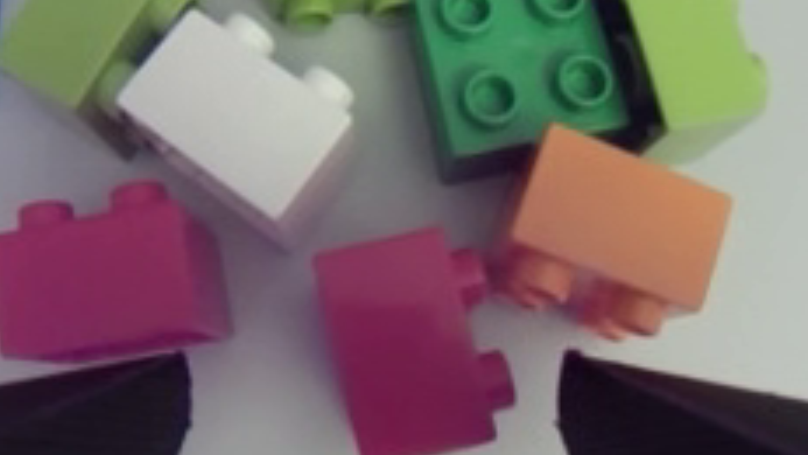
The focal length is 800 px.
Q: If this photo were rotated 180 degrees, would the orange brick at (x=617, y=232) end up to the right or left of the magenta brick at (x=417, y=348)?
A: Left
Q: After releasing the magenta brick at (x=417, y=348), which way in the camera image should the wrist move to get to the orange brick at (x=617, y=232), left or right?
A: Right
